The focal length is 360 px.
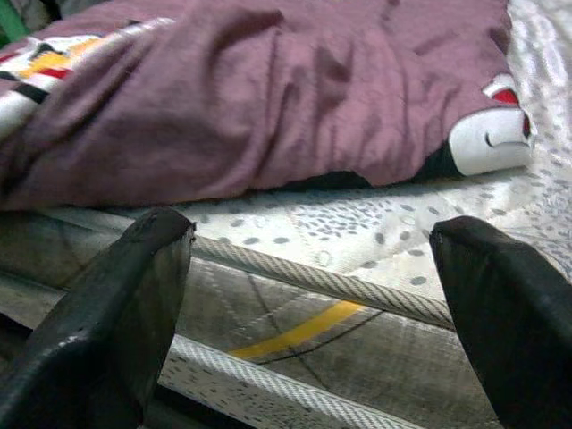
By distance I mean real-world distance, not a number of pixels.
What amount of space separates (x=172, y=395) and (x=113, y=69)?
0.296 meters

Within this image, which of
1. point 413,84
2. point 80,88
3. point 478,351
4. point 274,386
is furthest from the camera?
point 413,84

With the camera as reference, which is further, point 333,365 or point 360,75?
point 360,75

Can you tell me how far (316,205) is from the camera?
0.781 ft

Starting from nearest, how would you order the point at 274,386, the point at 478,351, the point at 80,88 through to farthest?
1. the point at 478,351
2. the point at 80,88
3. the point at 274,386

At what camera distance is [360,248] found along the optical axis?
0.697 feet

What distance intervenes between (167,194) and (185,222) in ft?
0.472

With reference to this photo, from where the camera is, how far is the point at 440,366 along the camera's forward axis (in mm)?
177

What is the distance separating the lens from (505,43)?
1.230ft

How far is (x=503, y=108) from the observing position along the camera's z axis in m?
0.247

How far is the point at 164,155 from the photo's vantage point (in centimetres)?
21.2

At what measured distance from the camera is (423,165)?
0.239 metres

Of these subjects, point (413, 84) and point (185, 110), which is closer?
point (185, 110)

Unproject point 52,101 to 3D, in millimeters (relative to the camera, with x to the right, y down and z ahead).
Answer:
(-120, -57, 188)

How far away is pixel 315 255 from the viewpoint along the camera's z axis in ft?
0.687

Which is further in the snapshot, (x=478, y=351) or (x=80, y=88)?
(x=80, y=88)

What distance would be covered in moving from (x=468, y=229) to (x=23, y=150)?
0.215m

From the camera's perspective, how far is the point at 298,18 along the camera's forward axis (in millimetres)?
281

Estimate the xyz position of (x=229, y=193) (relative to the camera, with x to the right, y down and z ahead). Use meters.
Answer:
(-0.036, -0.012, 0.232)

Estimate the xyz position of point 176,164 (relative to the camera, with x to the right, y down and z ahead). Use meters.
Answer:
(-0.065, -0.028, 0.216)

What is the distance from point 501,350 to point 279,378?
0.556 ft

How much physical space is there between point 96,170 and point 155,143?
38mm

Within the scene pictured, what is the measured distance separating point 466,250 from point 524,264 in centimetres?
1.6
